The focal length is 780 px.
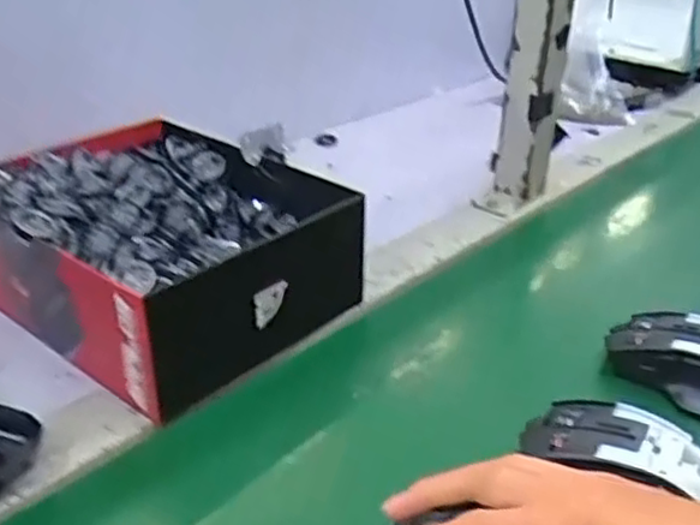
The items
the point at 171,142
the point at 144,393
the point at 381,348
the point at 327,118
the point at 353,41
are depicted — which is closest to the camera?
the point at 144,393

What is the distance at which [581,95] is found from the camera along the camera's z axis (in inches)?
37.60

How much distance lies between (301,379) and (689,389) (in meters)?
0.243

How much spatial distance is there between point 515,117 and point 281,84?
1.439 ft

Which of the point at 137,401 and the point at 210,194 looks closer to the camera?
the point at 137,401

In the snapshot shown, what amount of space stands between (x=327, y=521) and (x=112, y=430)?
136mm

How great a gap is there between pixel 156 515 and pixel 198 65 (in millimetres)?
748

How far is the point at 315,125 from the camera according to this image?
3.587 ft

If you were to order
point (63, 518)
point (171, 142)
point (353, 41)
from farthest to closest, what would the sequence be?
point (353, 41), point (171, 142), point (63, 518)

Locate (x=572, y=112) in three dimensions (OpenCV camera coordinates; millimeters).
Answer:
(275, -186, 949)

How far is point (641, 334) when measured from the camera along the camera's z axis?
50.7 cm

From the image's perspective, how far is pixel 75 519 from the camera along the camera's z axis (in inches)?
16.19

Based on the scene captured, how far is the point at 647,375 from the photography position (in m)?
0.492

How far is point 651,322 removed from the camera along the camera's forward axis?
0.511 meters

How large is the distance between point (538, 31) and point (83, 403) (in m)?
0.465

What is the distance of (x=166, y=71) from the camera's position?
105.7cm

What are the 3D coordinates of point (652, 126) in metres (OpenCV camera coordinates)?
(0.372, -0.167, 0.940)

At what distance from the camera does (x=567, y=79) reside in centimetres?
95.6

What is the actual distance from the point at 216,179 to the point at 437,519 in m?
0.338

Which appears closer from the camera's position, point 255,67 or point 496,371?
point 496,371

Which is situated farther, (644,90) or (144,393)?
(644,90)

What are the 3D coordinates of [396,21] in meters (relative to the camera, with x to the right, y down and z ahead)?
(0.056, -0.290, 0.929)

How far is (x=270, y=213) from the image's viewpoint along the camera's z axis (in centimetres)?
59.1
